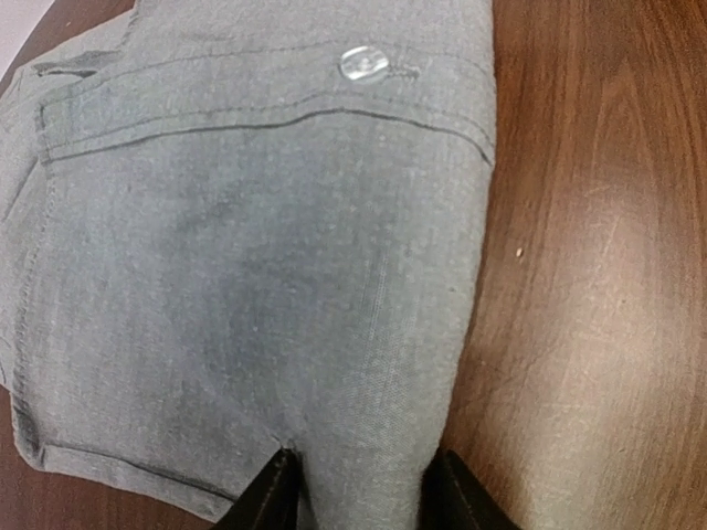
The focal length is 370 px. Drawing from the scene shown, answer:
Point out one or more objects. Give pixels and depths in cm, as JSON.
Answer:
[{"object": "white button", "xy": [365, 63], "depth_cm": 11.3}]

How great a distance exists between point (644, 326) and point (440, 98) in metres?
0.093

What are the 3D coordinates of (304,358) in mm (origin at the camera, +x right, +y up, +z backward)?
(-16, -22, -99)

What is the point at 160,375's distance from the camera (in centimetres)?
11.1

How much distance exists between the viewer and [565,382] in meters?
0.092

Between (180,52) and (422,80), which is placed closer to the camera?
(422,80)

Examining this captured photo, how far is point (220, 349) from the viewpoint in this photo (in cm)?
10.8

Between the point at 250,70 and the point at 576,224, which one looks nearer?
the point at 576,224

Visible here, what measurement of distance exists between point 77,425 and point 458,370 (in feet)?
0.490

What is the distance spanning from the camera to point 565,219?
10.1cm

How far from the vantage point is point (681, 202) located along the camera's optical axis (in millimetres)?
93

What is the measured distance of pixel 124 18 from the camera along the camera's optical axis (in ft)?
0.601

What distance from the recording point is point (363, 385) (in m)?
0.089

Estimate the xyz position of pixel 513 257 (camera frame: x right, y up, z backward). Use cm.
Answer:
(4.4, 0.5, -10.3)

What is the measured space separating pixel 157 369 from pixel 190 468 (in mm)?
36

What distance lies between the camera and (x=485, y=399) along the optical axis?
0.096 m

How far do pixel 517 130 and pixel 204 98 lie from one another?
0.120 metres

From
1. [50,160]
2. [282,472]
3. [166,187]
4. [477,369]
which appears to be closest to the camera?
[282,472]
